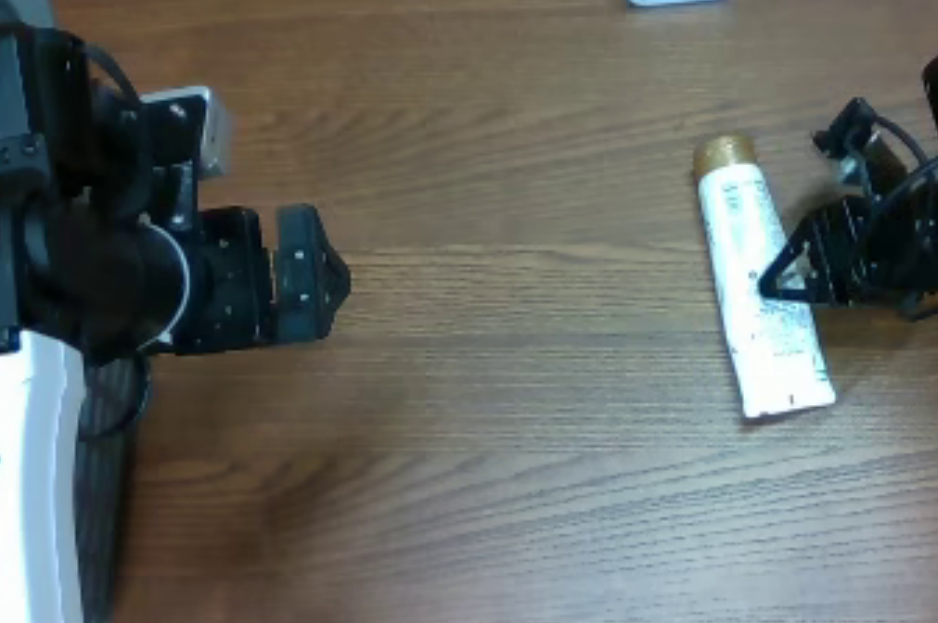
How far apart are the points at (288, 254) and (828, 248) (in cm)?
36.8
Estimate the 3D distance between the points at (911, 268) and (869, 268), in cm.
2.9
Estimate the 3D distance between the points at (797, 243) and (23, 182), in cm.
53.1
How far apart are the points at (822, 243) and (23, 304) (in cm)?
53.1
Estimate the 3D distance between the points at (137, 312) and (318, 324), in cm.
8.9
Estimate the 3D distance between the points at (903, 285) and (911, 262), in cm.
2.4
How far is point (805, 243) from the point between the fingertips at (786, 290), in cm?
6.7
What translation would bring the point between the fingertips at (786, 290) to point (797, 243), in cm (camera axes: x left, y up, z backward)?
0.1, 3.3, 5.9
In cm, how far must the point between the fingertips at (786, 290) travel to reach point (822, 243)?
8.9
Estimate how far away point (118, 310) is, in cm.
53.1
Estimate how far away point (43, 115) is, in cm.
50.7
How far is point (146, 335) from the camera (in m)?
0.566
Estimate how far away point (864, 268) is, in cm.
81.0
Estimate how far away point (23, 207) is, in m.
0.436
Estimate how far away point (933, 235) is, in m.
0.799
